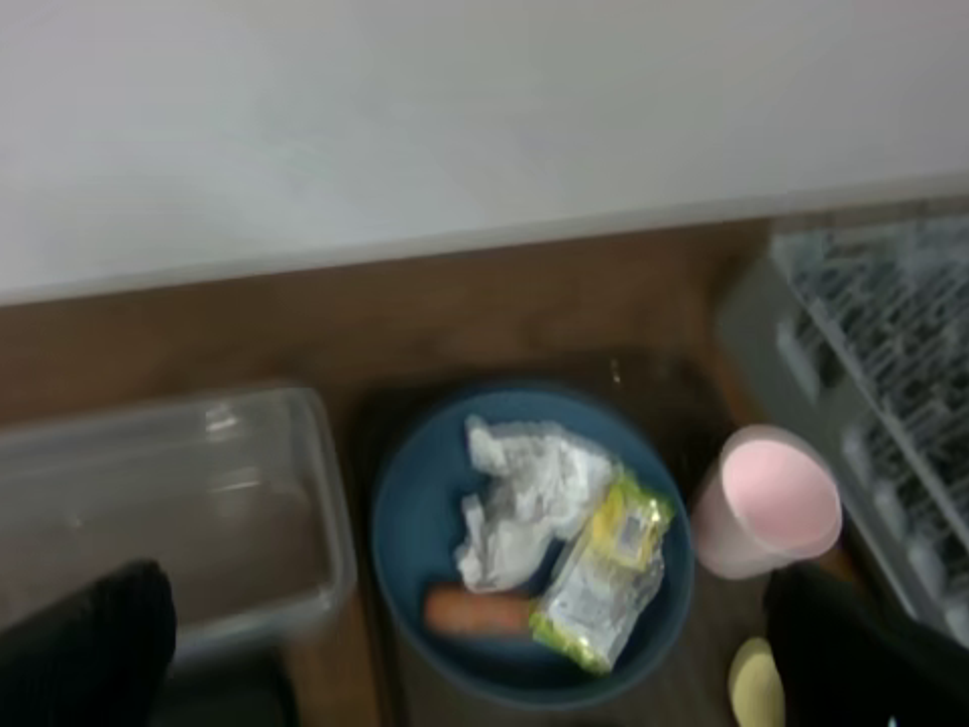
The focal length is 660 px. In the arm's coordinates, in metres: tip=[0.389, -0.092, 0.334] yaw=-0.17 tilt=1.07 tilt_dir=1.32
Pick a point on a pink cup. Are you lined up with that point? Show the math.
Pink cup: at (768, 513)
Spot straight below the gripper: below the picture
Gap right in the picture ≈ 0.240 m
Gap up in the picture ≈ 0.142 m
Picture right, in the arm's axes = (cos(yaw), sin(yaw)) = (cos(-0.17), sin(-0.17)) = (0.986, -0.169)
Picture up, in the arm's axes = (-sin(yaw), cos(yaw)) = (0.169, 0.986)
Move = gap right × picture right + gap up × picture up = 0.240 × (0.986, -0.169) + 0.142 × (0.169, 0.986) = (0.261, 0.099) m
Target = tip + move = (0.389, -0.092) + (0.261, 0.099) = (0.650, 0.007) m
Length of the move = √(0.261² + 0.099²) = 0.279 m
Lined up (within 0.02 m)? 0.279 ≥ 0.02, so no
